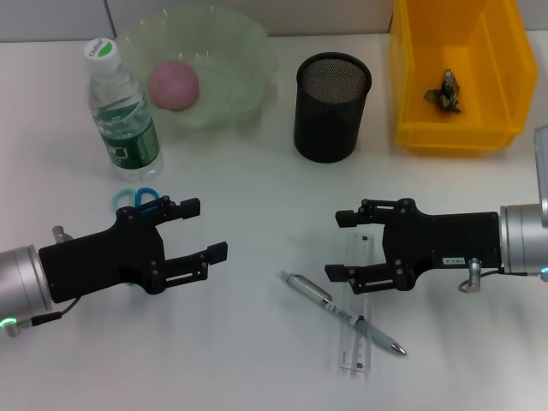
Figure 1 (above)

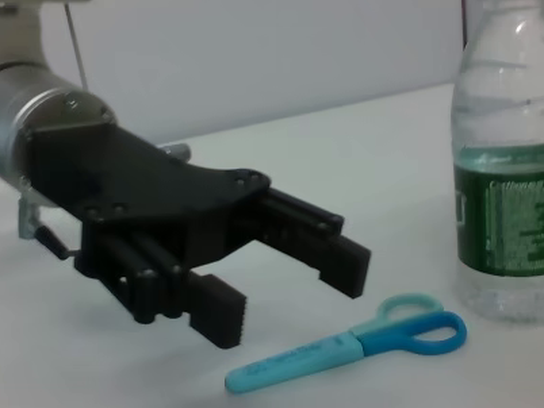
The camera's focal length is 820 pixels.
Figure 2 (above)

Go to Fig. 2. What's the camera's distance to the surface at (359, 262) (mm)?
308
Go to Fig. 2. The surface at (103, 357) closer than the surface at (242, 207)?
Nope.
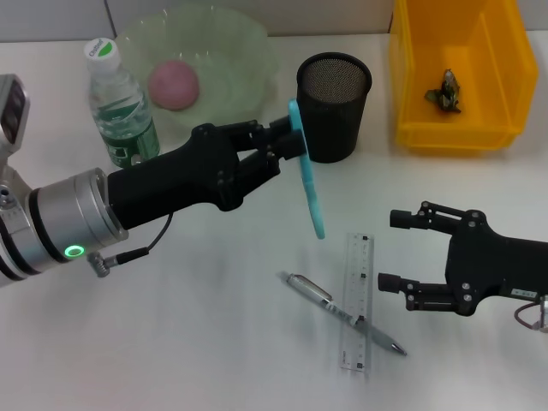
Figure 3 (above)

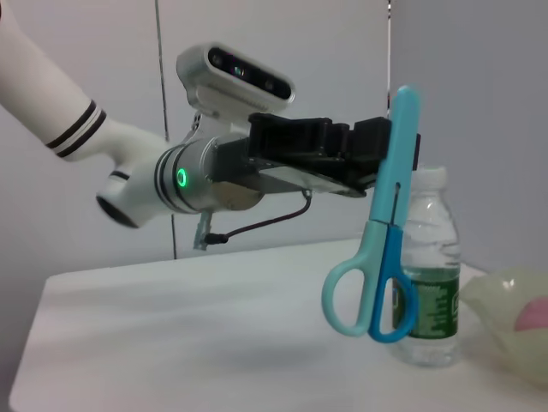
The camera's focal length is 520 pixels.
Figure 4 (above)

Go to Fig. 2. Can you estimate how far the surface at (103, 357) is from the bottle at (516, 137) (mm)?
237
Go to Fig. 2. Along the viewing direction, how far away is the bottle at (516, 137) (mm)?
374
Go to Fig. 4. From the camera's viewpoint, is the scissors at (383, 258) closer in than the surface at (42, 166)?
Yep.
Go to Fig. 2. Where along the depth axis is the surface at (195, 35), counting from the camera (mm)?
809
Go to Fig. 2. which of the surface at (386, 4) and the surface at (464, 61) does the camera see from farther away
surface at (386, 4)
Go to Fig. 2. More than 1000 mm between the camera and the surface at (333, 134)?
Nope.
